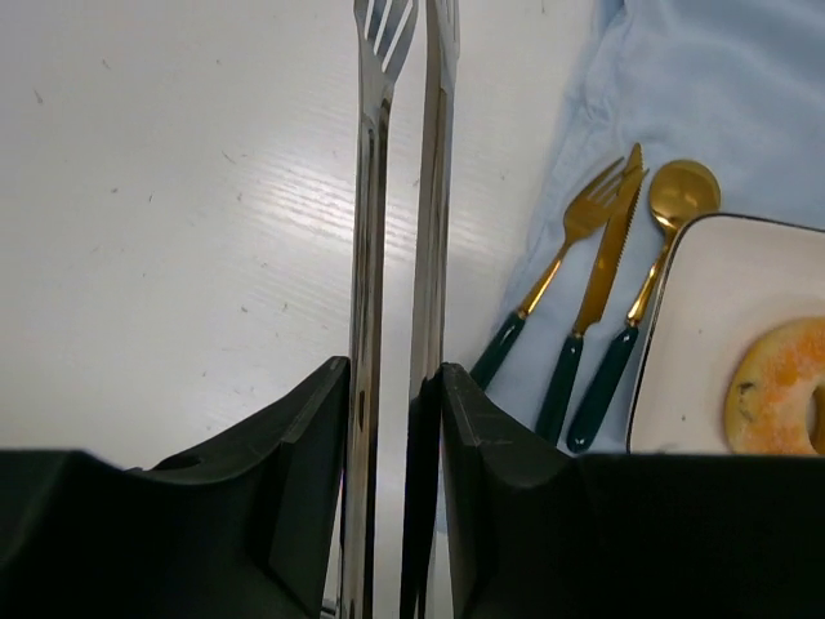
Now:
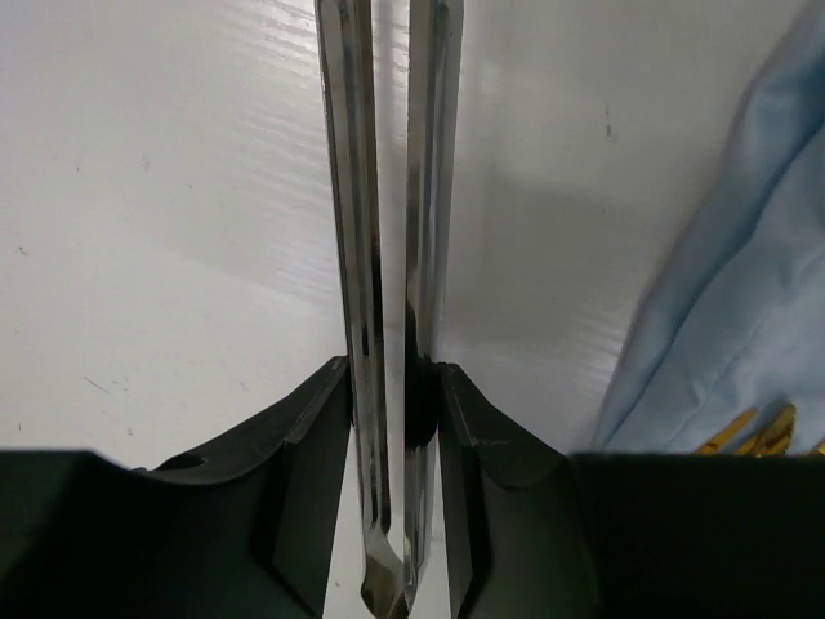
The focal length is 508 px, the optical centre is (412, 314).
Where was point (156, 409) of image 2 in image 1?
[267, 176]
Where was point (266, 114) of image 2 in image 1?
out of view
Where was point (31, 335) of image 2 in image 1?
[196, 122]
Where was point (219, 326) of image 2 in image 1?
[330, 111]
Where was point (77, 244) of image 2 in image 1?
[256, 59]
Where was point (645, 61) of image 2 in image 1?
out of view
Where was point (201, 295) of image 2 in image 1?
[325, 91]
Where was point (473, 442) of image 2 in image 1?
on the gripper
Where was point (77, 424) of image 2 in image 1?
[200, 194]
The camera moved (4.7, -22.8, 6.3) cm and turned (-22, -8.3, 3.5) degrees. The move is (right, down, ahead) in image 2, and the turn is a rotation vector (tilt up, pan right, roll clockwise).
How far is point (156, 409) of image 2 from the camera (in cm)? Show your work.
In image 1: (267, 176)
Lens distortion: small
Without the rotation = (267, 176) rotated by (22, 8.3, -3.5) degrees = (308, -52)
Disparity in y = -52 − 409 = -461 px
Pixels from centre = -52 − 314 = -366 px
Depth = (focal length × move down − pixels from centre × move ahead) / disparity = (508 × (-22.8) − (-366) × 6.3) / (-461) = (-11582.4 − (-2305.8)) / (-461) = -9276.6 / (-461) = 20.1 cm
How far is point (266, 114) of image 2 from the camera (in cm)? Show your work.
In image 1: out of view, so can't triangulate
Depth by eye ≈ 13.9 cm
